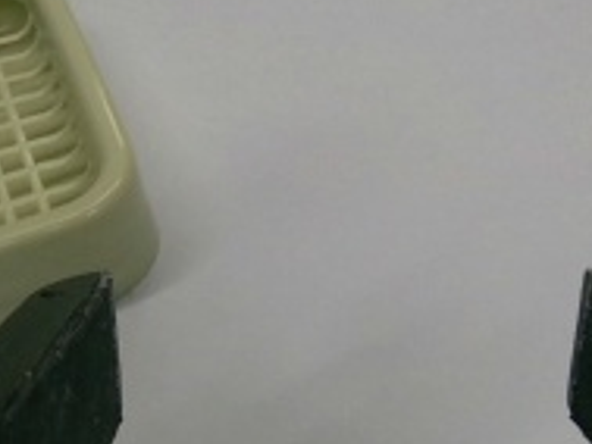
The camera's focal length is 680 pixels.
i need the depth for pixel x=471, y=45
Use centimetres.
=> around 24.6 centimetres
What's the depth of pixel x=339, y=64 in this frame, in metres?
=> around 0.237 metres
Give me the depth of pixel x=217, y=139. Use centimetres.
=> around 21.3 centimetres
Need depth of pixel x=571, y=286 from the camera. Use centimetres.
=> around 18.3 centimetres
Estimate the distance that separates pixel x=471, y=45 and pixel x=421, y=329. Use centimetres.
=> around 11.9 centimetres
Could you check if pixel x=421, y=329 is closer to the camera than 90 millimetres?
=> no
